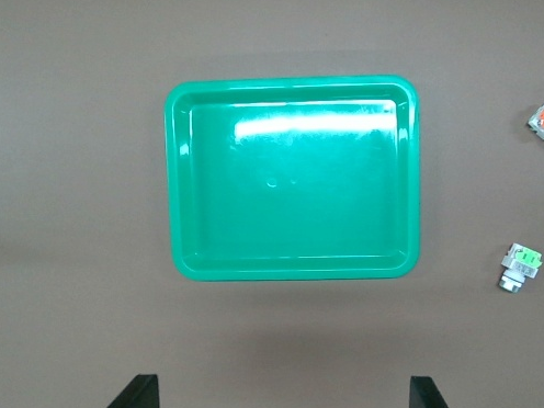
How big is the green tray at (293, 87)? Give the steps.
True size ≈ 32.9 cm
Opposite edges: (168, 181), (419, 176)
Size in pixels = √((419 − 168)² + (181 − 176)²) = 251 px
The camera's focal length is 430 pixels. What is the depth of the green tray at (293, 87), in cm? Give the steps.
Depth = focal length × true size / size in pixels = 430 × 32.9 / 251 = 56.4 cm
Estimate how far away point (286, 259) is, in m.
0.590
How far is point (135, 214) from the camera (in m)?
0.597
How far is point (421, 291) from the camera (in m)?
0.592
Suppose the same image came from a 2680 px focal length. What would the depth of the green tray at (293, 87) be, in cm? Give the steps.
Depth = focal length × true size / size in pixels = 2680 × 32.9 / 251 = 351.3 cm
